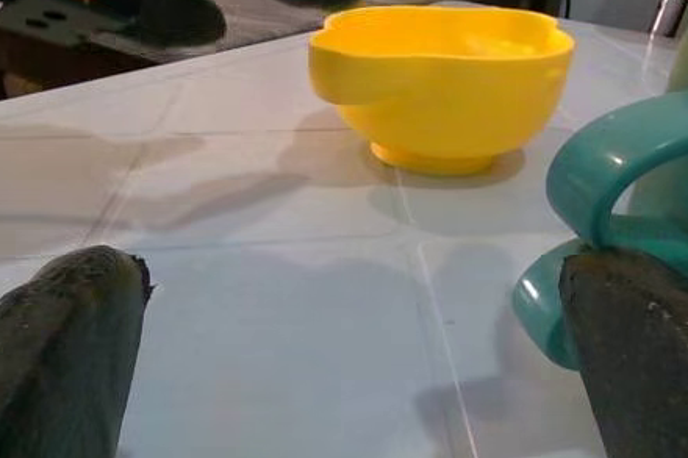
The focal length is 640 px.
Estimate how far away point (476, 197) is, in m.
0.26
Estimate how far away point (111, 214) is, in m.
0.23
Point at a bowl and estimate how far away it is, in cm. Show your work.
Position in the image: (446, 89)
Endpoints: (315, 87), (561, 93)
Size in the image = √((561 − 315)² + (93 − 87)²) = 246 px
Physical size ≈ 10.0 cm
Distance = focal length × physical size / size in the image = 640 × 10.0 / 246 = 26.0 cm
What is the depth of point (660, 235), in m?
0.12
